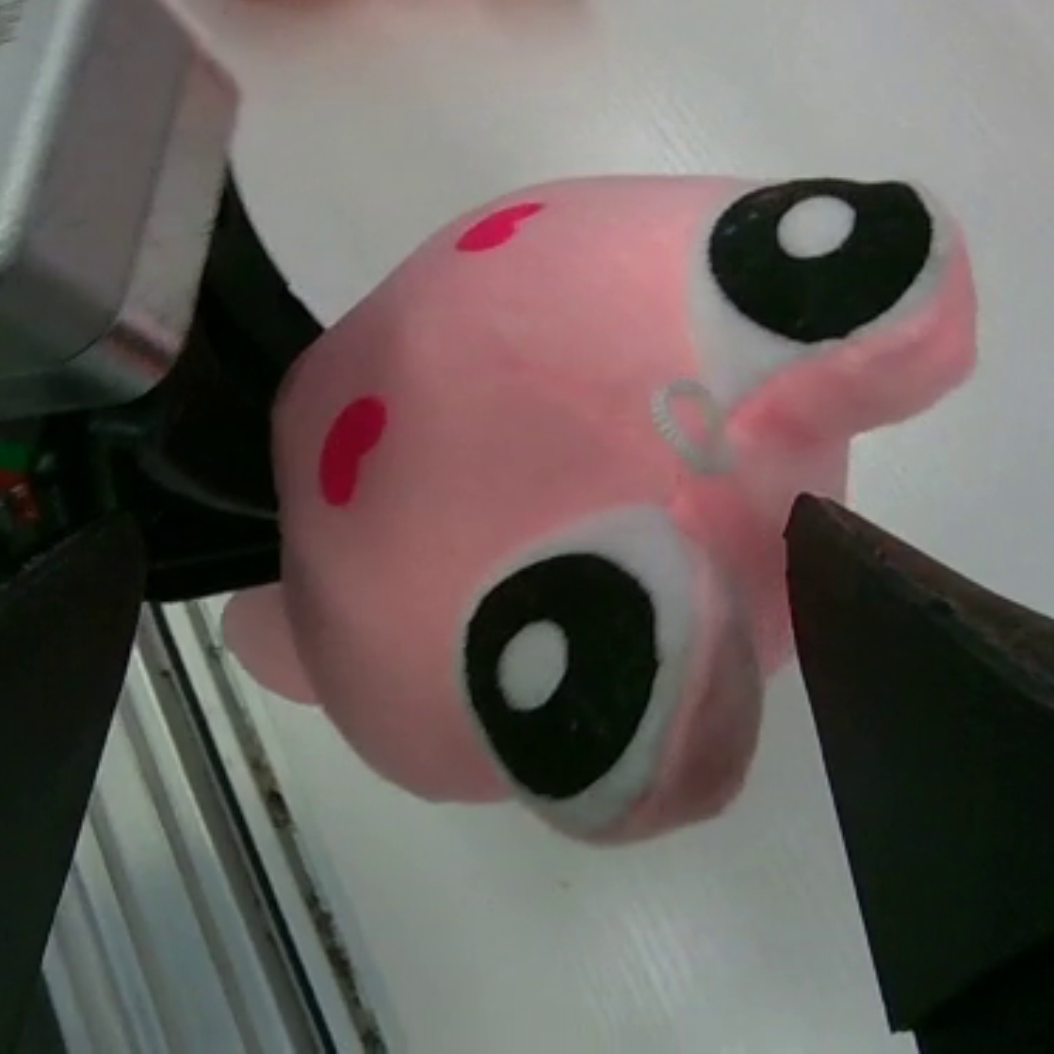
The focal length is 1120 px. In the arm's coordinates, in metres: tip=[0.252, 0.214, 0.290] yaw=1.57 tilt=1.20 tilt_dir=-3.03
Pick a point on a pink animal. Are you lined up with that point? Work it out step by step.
Pink animal: at (546, 447)
Spot straight below the gripper: (460, 528)
Error right in the image ≈ 0.013 m
Error up in the image ≈ 0.009 m
Image right, in the arm's axes = (cos(yaw), sin(yaw)) = (cos(1.57), sin(1.57)) = (0.001, 1.000)
Image up, in the arm's axes = (-sin(yaw), cos(yaw)) = (-1.000, 0.001)
Move = error right × image right + error up × image up = 0.013 × (0.001, 1.000) + 0.009 × (-1.000, 0.001) = (-0.009, 0.013) m
Target = tip + move = (0.252, 0.214) + (-0.009, 0.013) = (0.243, 0.227) m
Length of the move = √((-0.009)² + 0.013²) = 0.016 m
Lined up (within 0.02 m)? 0.016 < 0.02, so yes
